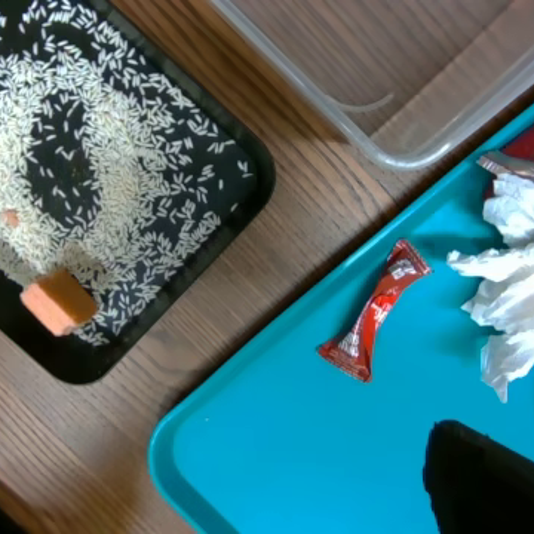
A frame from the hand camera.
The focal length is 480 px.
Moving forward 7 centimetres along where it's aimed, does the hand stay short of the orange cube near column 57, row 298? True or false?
True
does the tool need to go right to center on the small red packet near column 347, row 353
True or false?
True
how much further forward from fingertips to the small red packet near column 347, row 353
16.8 centimetres
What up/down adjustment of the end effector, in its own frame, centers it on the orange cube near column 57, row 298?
Down: 7.2 centimetres
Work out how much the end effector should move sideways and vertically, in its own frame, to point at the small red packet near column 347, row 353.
Right: 9.0 centimetres and down: 10.2 centimetres
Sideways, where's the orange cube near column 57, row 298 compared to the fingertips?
Left: 8.5 centimetres
